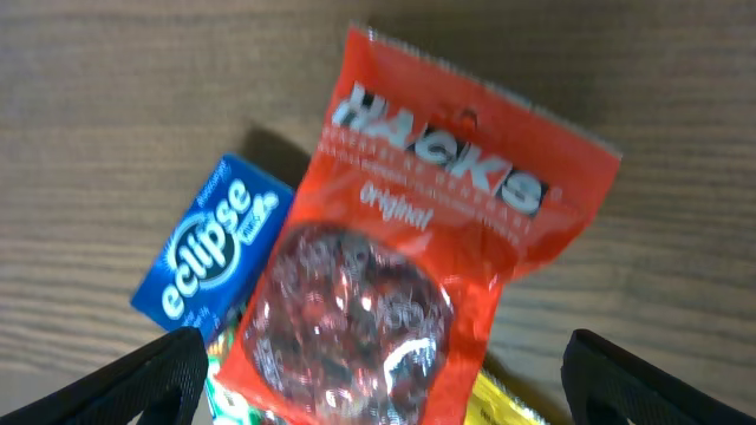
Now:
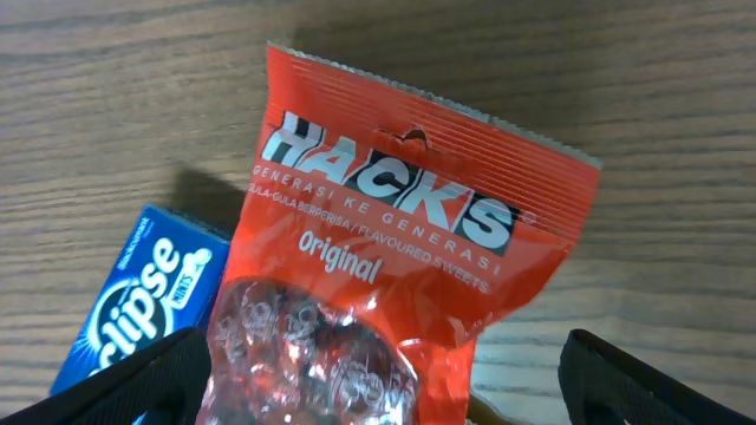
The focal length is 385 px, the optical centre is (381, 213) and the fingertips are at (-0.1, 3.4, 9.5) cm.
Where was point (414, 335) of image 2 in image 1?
[453, 275]
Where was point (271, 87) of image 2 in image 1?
[345, 63]
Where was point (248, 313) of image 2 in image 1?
[306, 252]
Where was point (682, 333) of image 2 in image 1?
[675, 311]
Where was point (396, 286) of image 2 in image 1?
[443, 233]
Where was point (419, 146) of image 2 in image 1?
[469, 124]
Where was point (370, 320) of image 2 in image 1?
[417, 260]
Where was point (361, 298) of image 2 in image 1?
[411, 241]
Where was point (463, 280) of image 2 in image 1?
[499, 234]
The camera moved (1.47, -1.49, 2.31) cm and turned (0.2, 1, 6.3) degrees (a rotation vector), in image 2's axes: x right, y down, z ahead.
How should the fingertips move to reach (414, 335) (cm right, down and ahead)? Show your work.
Match in image 1: (453, 275)
Lens distortion: small
With the camera's turn undone = (453, 275) rotated by (-0.2, -1, -6.3) degrees = (453, 268)
Disparity in y = 268 - 335 = -67 px
Pixels from centre = 268 - 213 = 55 px
Depth = (focal length × move down - pixels from centre × move ahead) / disparity = (385 × (-1.49) - 55 × 2.31) / (-67) = (-573.65 - 127.05) / (-67) = -700.7 / (-67) = 10.5 cm
Right of the camera = (x - centre x) × depth / focal length = (414 - 381) × 10.5 / 385 = 0.9 cm
Down from the camera = (y - centre y) × depth / focal length = (335 - 213) × 10.5 / 385 = 3.3 cm
Offset = (right, down, depth) - fingertips = (0.9, 3.3, 10.5) - (-0.1, 3.4, 9.5) = (1.0, -0.1, 1.0) cm
Would the fingertips close on that exact spot? maybe
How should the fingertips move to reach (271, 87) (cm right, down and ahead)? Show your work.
Match in image 1: (345, 63)
Lens distortion: small
With the camera's turn undone = (345, 63) rotated by (-0.2, -1, -6.3) degrees = (322, 69)
Disparity in x = 322 - 271 = 51 px
Pixels from centre = 322 - 381 = -59 px
Depth = (focal length × move right - pixels from centre × move ahead) / disparity = (385 × 1.47 - (-59) × 2.31) / 51 = (565.95 - (-136.29)) / 51 = 702.24 / 51 = 13.8 cm
Right of the camera = (x - centre x) × depth / focal length = (271 - 381) × 13.8 / 385 = -3.9 cm
Down from the camera = (y - centre y) × depth / focal length = (87 - 213) × 13.8 / 385 = -4.5 cm
Offset = (right, down, depth) - fingertips = (-3.9, -4.5, 13.8) - (-0.1, 3.4, 9.5) = (-3.8, -7.9, 4.3) cm
Would the fingertips close on that exact spot? no
